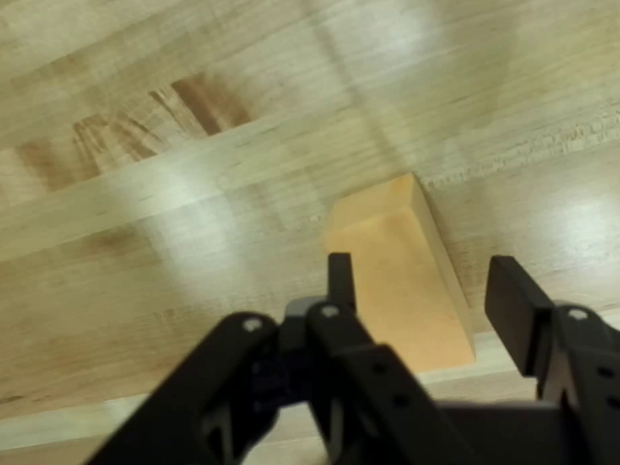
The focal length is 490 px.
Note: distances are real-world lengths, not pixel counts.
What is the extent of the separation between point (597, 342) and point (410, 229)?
0.081 meters

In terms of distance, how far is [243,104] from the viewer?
215 millimetres

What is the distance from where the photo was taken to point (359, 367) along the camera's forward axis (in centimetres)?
9.4

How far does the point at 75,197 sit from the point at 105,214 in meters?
0.017

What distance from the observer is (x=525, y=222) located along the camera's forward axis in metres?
0.210

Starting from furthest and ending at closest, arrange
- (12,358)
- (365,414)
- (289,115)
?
(12,358), (289,115), (365,414)

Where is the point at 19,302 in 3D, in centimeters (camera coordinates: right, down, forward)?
(-16.8, 4.1, 29.7)

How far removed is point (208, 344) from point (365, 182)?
0.416 ft

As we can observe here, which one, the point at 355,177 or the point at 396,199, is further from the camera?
the point at 355,177

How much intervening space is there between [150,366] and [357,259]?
0.170 meters

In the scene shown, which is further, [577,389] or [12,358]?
[12,358]

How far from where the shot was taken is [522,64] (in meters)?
0.183

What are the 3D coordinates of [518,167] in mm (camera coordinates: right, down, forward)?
(86, -27, 200)

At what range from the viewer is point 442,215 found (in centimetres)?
21.6

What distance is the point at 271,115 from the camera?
21.4 centimetres

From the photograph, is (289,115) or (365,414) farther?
(289,115)

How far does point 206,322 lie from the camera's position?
0.274 metres

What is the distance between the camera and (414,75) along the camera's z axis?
19.3 cm

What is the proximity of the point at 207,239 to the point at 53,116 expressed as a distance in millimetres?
90

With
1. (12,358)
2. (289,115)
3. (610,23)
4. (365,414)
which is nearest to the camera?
(365,414)

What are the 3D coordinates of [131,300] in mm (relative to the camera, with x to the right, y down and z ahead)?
(-98, 38, 278)

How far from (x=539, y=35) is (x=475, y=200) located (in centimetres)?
6.8

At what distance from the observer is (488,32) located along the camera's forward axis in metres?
0.181
